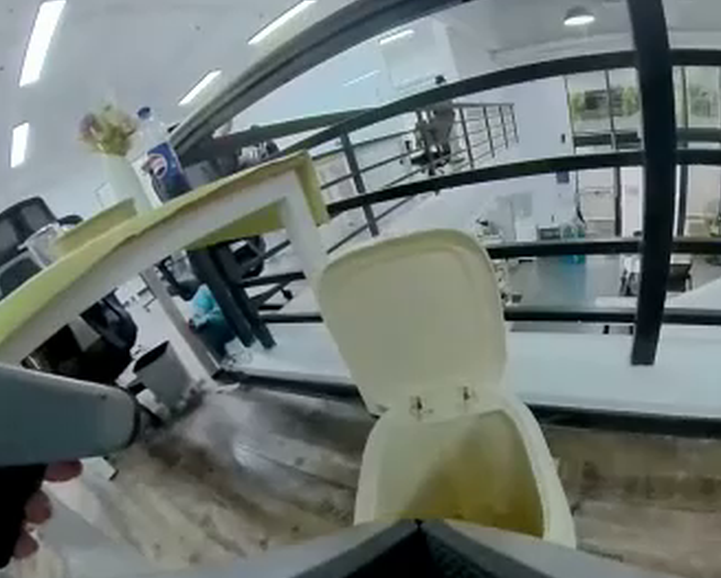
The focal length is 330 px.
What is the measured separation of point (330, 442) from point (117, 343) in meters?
1.226

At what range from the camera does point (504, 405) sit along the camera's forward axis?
0.367m

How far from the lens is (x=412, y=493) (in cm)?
43.5

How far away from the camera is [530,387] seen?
74.1 centimetres

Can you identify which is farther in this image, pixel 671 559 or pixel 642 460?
pixel 642 460

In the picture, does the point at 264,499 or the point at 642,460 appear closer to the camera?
the point at 642,460

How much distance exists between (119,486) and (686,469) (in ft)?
6.510

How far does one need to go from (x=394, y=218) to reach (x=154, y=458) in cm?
247.0

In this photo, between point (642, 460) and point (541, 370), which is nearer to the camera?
point (642, 460)

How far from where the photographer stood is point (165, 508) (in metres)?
0.949

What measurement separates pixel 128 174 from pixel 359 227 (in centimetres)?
186.9

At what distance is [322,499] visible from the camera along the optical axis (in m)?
0.770

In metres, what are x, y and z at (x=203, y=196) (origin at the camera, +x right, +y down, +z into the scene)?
(-0.261, -0.159, 0.551)

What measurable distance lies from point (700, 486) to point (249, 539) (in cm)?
111.5

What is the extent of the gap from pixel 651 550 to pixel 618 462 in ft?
0.703

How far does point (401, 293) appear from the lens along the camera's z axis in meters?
0.339

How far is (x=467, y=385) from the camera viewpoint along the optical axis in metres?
0.390

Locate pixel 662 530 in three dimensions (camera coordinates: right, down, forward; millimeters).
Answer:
(570, 436, 360)

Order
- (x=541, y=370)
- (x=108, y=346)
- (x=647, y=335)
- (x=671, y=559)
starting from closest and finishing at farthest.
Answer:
(x=671, y=559)
(x=647, y=335)
(x=541, y=370)
(x=108, y=346)

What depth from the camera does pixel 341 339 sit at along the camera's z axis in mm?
369

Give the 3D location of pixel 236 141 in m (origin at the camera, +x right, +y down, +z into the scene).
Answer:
(-0.592, -0.707, 1.565)

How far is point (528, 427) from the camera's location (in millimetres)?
317

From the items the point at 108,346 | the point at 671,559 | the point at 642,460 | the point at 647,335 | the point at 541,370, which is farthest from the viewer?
the point at 108,346
